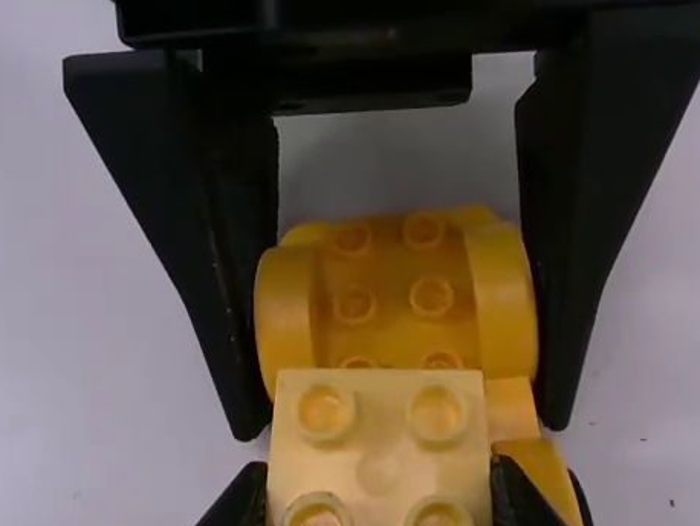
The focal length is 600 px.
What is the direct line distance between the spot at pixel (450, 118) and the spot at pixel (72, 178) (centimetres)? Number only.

11.4

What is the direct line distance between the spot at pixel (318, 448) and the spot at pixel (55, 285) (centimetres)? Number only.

11.2

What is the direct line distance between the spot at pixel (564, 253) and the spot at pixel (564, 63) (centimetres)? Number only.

3.2

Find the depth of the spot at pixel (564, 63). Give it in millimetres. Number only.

101

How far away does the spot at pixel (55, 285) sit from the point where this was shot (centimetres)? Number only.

16.7

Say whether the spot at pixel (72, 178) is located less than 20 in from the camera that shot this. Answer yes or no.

yes

